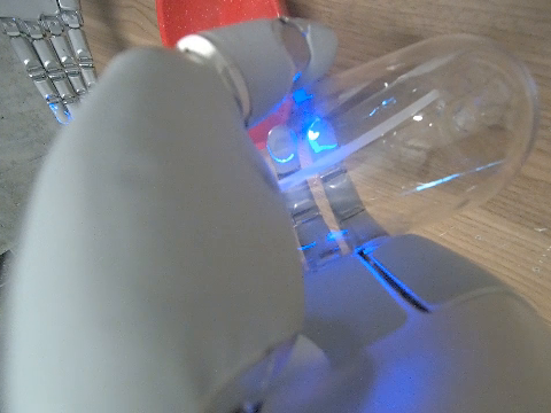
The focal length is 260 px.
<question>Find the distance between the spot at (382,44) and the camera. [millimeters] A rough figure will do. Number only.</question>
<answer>197</answer>
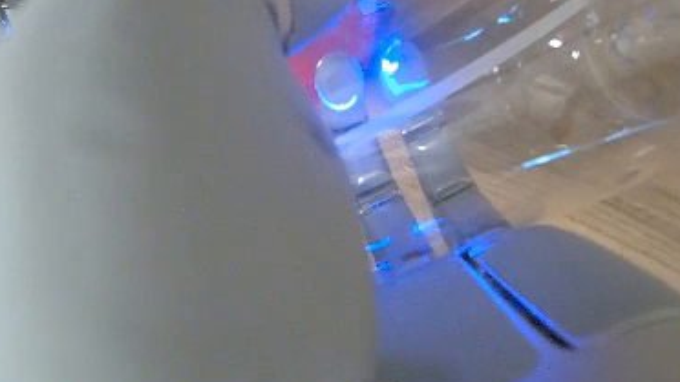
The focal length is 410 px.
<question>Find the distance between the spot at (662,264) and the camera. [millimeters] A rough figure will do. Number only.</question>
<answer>214</answer>
